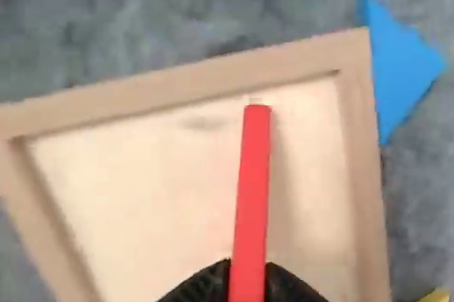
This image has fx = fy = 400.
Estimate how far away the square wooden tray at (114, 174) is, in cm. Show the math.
True size ≈ 12.7 cm
Opposite edges: (8, 213), (379, 182)
Apparent size = √((379 − 8)² + (213 − 182)²) = 372 px
Depth = focal length × true size ÷ apparent size = 400 × 12.7 ÷ 372 = 13.7 cm
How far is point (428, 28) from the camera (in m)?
0.143
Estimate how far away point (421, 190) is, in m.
0.164
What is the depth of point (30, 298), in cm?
15.0
